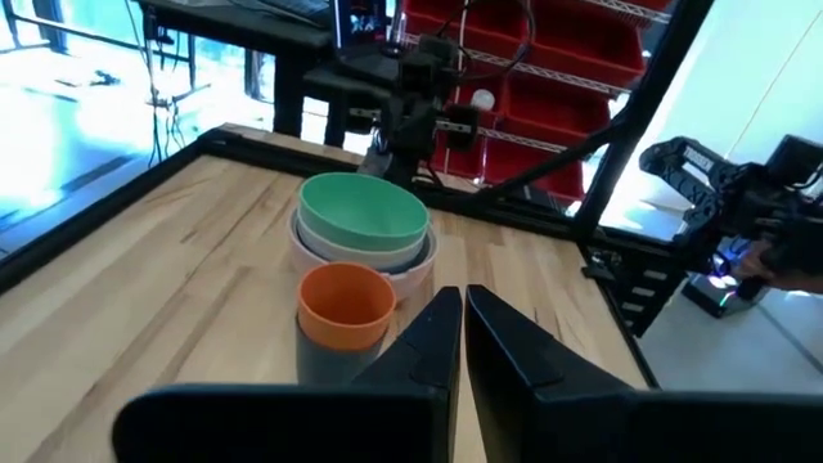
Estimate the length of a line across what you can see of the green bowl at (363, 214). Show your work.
True size: about 15.2 cm
Edge pixels: (300, 208), (428, 216)
Size in the image = sqrt((428 - 300)^2 + (216 - 208)^2) = 128 px
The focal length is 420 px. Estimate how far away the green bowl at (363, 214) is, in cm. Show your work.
Depth = focal length * true size / size in the image = 420 * 15.2 / 128 = 49.9 cm
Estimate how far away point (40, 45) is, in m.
3.150
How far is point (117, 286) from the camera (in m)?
0.459
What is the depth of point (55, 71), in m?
3.094
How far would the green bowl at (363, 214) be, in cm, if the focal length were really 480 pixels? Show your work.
Depth = focal length * true size / size in the image = 480 * 15.2 / 128 = 57.0 cm
